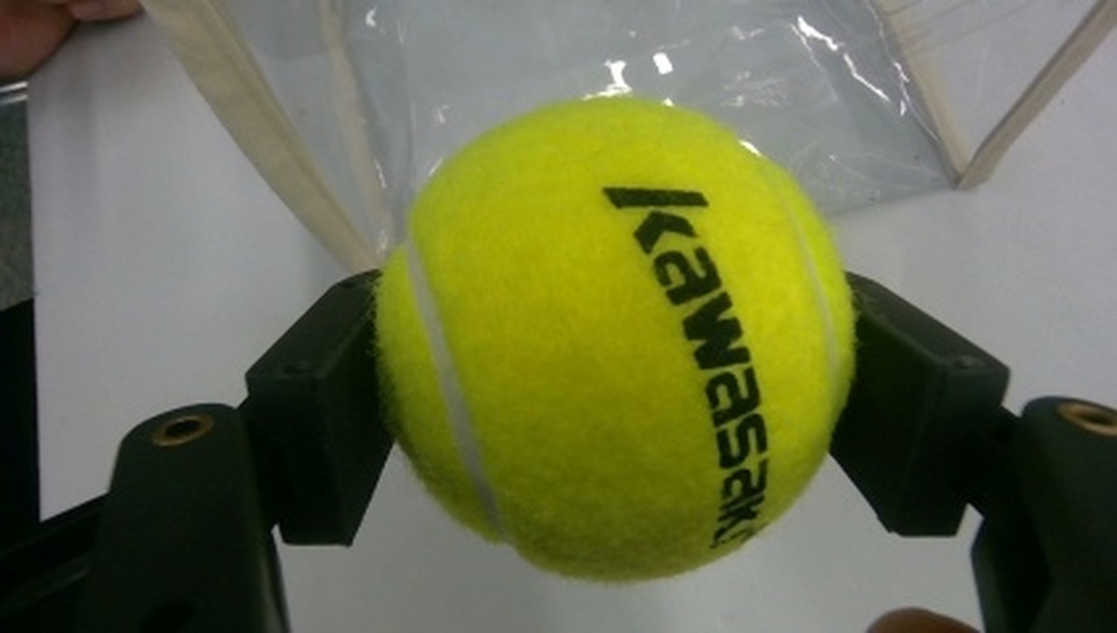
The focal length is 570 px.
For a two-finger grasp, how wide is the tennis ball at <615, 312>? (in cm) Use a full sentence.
The real-world width of the tennis ball at <615, 312> is close to 6.0 centimetres.
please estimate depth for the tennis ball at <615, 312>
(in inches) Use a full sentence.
From the viewpoint of this photo, the tennis ball at <615, 312> is 2.4 inches away.
